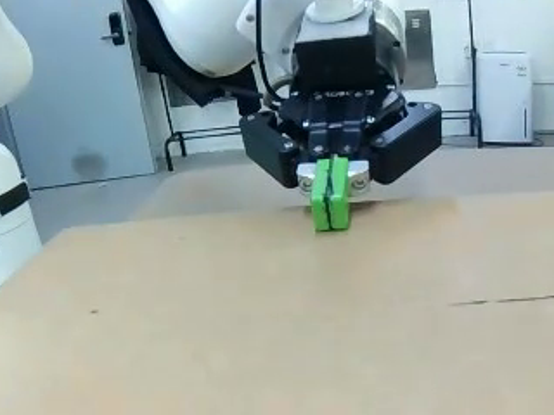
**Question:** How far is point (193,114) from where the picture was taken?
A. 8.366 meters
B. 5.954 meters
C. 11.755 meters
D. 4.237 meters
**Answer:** D. 4.237 meters

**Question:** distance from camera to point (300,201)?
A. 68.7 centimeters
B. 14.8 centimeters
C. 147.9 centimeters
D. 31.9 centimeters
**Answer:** A. 68.7 centimeters

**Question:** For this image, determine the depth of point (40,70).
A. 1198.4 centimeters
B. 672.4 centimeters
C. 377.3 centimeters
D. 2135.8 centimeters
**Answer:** C. 377.3 centimeters

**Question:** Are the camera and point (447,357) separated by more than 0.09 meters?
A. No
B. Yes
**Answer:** B. Yes

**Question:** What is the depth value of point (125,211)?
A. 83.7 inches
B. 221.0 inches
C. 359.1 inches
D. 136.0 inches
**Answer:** D. 136.0 inches

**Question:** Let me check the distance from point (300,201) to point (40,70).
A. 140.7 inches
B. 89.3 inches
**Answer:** A. 140.7 inches

